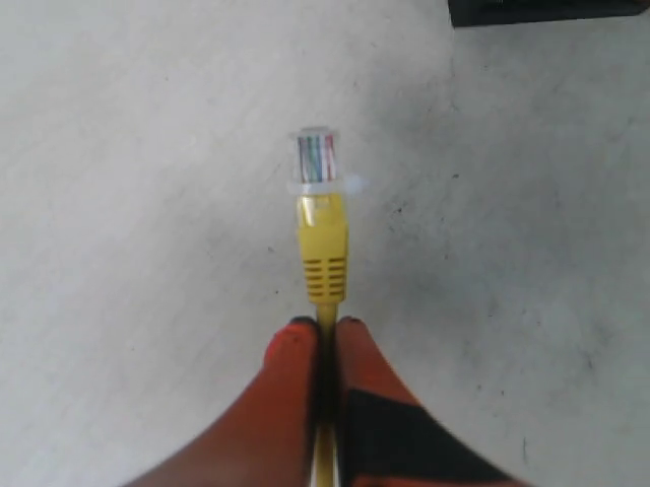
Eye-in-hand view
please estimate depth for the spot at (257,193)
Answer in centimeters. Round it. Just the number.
17
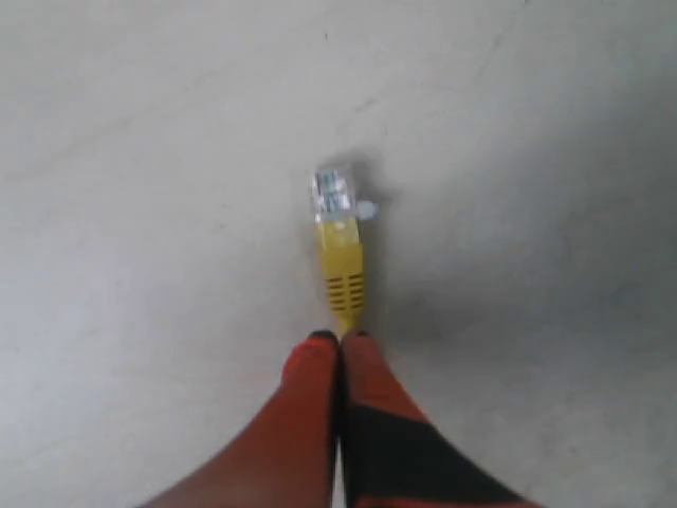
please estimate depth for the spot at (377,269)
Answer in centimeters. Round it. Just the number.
14
